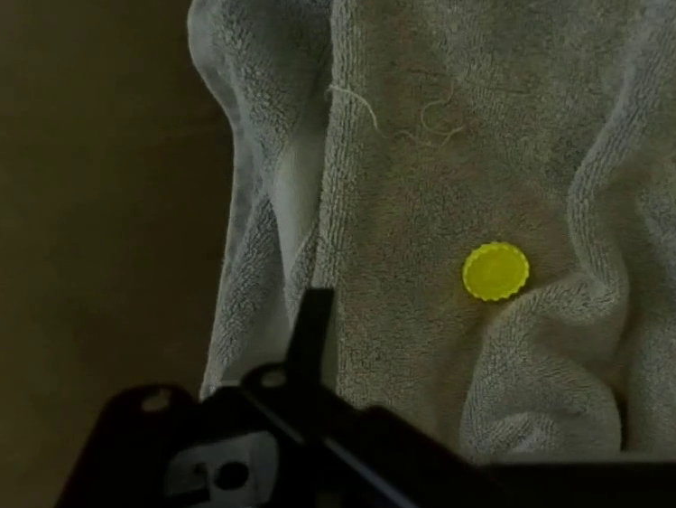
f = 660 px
The estimated width of the yellow disc is 31 millimetres.
Taking depth into account, the grey blanket at pixel (611, 103) and the yellow disc at pixel (495, 270) are 91 millimetres apart.
The distance between the lens and the grey blanket is 286 millimetres.
